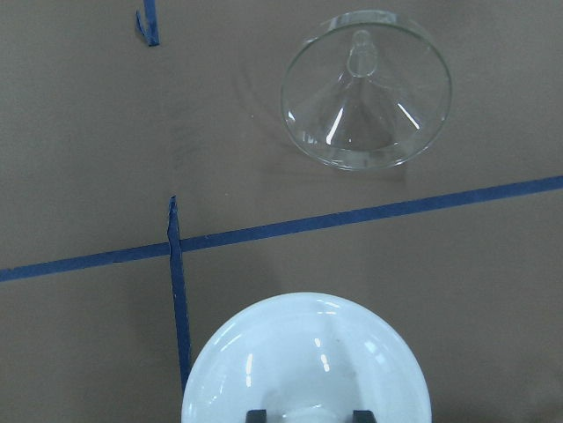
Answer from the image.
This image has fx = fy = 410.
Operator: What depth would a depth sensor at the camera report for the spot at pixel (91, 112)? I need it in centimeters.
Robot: 35.8cm
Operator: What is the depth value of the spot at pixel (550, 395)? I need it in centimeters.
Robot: 28.7cm
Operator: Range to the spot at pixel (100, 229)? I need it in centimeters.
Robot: 33.7cm
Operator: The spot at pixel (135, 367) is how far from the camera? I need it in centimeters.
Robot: 31.5cm
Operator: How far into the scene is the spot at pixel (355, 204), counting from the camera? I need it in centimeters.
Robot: 32.3cm
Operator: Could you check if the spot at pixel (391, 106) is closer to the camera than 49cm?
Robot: yes
